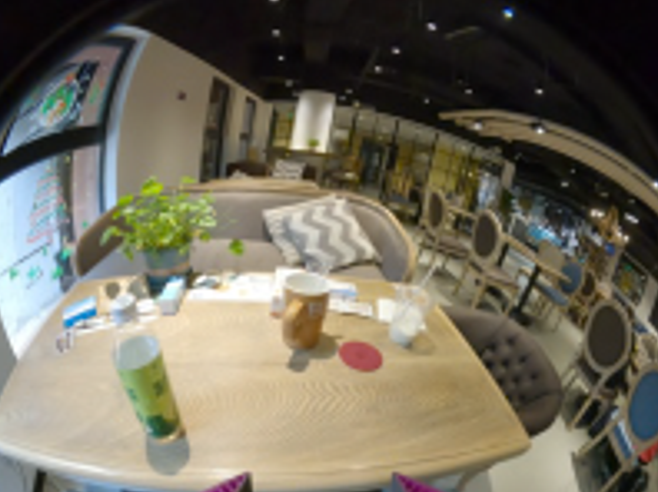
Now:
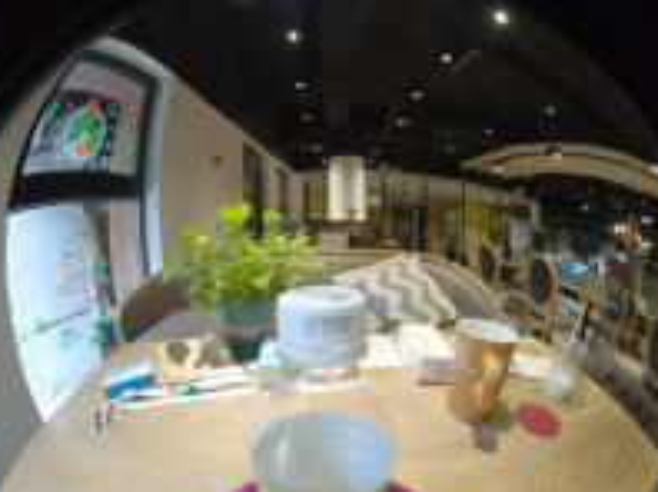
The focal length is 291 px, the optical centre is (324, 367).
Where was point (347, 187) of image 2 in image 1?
[313, 121]
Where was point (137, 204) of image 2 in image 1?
[98, 148]
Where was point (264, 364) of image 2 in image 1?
[164, 298]
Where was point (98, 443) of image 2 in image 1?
[59, 360]
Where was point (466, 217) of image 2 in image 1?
[435, 163]
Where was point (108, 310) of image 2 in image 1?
[66, 247]
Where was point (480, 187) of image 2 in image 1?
[455, 138]
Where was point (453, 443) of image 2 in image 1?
[270, 361]
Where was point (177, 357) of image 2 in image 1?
[111, 294]
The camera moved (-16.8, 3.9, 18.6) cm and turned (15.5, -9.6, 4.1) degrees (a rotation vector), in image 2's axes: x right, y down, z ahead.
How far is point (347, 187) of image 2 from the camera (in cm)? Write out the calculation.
In image 1: (313, 121)
Lens distortion: too large to triangulate
Estimated depth ≈ 457.3 cm
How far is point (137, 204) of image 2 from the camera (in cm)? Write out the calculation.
In image 1: (98, 148)
Lens distortion: too large to triangulate
Estimated depth ≈ 135.6 cm
